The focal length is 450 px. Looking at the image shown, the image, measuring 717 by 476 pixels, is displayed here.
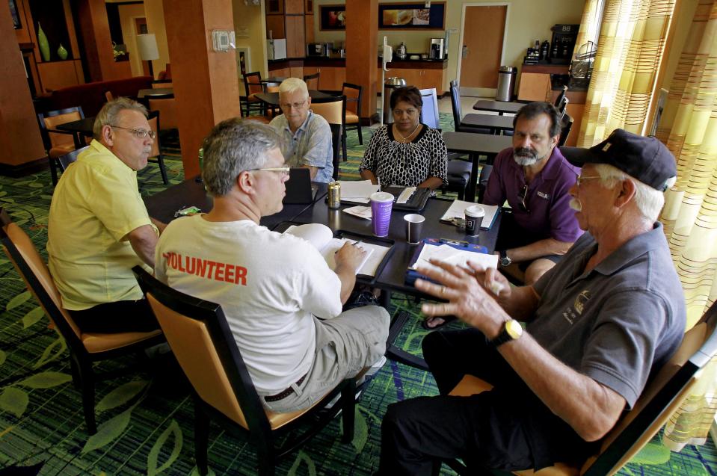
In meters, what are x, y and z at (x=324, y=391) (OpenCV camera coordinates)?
(-0.12, 0.54, 1.58)

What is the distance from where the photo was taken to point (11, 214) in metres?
4.22

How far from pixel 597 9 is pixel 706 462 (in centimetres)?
788

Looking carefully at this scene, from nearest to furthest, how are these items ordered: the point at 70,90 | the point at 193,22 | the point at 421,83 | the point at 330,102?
the point at 193,22 < the point at 330,102 < the point at 70,90 < the point at 421,83

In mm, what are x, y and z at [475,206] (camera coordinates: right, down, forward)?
(543, -145, 2072)

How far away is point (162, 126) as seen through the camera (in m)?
6.05

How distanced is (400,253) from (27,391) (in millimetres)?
1972

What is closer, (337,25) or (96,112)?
(96,112)

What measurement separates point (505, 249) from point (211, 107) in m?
3.03

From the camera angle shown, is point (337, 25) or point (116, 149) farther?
point (337, 25)

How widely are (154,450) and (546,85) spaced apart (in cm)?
996

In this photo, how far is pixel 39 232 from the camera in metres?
3.86

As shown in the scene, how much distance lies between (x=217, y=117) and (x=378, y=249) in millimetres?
2984

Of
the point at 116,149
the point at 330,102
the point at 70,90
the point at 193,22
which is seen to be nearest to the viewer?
the point at 116,149

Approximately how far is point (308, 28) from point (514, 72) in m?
5.13

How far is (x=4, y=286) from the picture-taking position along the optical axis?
122 inches

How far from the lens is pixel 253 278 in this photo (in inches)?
48.4

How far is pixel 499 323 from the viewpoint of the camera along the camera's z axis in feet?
3.75

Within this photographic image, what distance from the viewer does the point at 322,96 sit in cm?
608

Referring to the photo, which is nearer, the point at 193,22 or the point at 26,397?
the point at 26,397

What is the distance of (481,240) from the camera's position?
6.50 ft

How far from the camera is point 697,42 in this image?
180 cm

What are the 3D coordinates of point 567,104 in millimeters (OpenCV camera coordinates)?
(2756, -1752, 5898)
